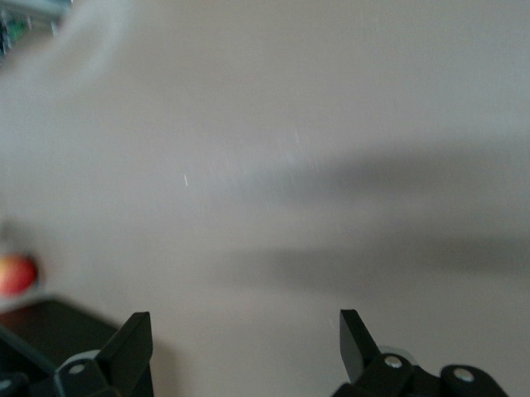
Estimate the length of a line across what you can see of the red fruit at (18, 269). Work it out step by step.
Physical span: about 7.1 cm
Edges: (18, 255), (18, 293)
Apparent span = 293 - 255 = 38 px
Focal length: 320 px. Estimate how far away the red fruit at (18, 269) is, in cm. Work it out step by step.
Depth = focal length * physical span / apparent span = 320 * 7.1 / 38 = 59.8 cm
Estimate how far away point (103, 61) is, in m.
0.383
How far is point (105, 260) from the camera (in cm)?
45.9
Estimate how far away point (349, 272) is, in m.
0.247
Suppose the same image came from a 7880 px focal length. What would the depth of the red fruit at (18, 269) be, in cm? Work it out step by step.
Depth = focal length * physical span / apparent span = 7880 * 7.1 / 38 = 1472.3 cm
